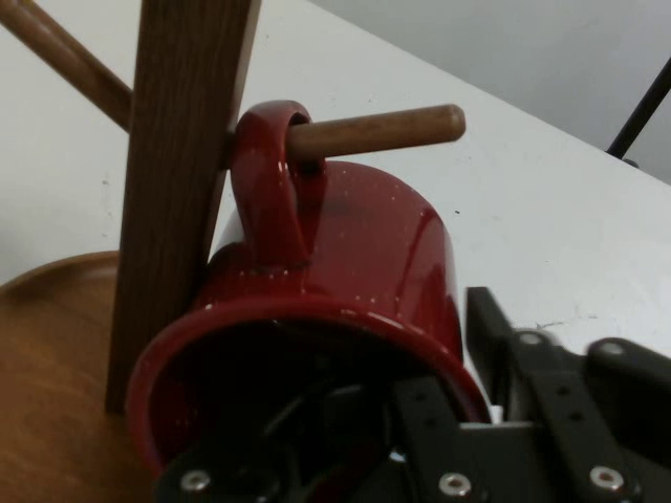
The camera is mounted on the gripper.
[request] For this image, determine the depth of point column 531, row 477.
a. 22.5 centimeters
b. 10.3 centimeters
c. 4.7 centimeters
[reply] b
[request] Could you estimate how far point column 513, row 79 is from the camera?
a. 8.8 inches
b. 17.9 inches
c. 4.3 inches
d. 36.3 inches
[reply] d
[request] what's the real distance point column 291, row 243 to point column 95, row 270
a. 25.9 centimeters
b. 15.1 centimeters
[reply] b
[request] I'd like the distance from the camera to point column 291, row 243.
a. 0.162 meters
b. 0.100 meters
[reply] a
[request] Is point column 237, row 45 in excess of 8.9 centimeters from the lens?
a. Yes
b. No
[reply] a
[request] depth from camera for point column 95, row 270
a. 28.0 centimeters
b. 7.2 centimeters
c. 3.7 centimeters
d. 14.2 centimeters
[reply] a
